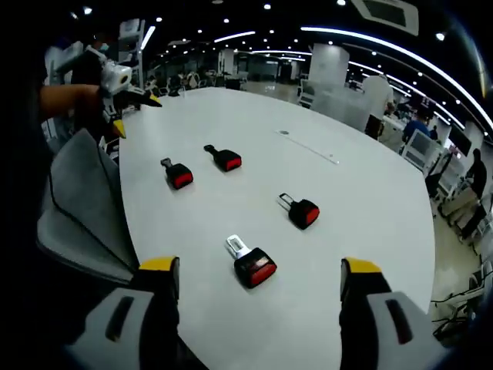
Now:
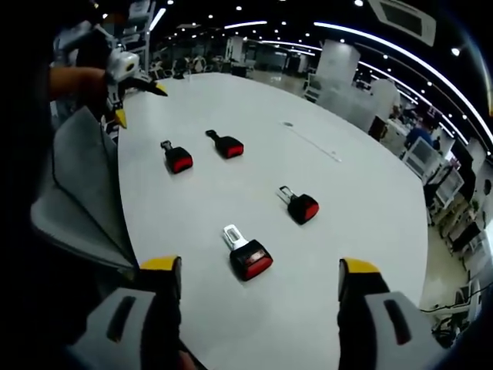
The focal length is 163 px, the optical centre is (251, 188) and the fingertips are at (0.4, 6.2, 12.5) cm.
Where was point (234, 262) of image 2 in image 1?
[238, 270]
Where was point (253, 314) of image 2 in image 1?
[259, 320]
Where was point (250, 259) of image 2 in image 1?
[254, 266]
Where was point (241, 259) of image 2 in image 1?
[245, 267]
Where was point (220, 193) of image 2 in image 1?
[222, 205]
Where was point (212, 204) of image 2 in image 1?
[215, 216]
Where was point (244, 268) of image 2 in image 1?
[249, 276]
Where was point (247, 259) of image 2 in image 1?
[251, 266]
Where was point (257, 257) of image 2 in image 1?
[261, 264]
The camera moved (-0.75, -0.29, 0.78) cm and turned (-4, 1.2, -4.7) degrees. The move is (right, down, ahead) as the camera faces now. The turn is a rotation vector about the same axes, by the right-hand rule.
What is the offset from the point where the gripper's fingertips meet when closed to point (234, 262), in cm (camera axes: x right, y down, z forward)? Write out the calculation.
In image 1: (238, 270)
Lens distortion: small
Without the rotation = (238, 270) rotated by (4, -1.2, 4.7) degrees = (229, 255)
Parallax in y = 255 − 262 = -7 px, too small to triangulate
Depth by eye ≈ 20.7 cm
Right of the camera ≈ -2.3 cm
Down from the camera ≈ 10.2 cm
From the fingertips = (right, down, depth) − fingertips = (-2.3, 10.2, 20.7) − (0.4, 6.2, 12.5) = (-2.7, 4.0, 8.2) cm
Would closing now pinch that exact spot? no
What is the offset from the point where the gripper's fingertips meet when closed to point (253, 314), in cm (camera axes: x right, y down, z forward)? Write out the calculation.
In image 1: (259, 320)
Lens distortion: too large to triangulate
Depth by eye ≈ 17.1 cm
Right of the camera ≈ 0.2 cm
Down from the camera ≈ 16.9 cm
From the fingertips = (right, down, depth) − fingertips = (0.2, 16.9, 17.1) − (0.4, 6.2, 12.5) = (-0.2, 10.7, 4.6) cm
Would closing now pinch that exact spot? no
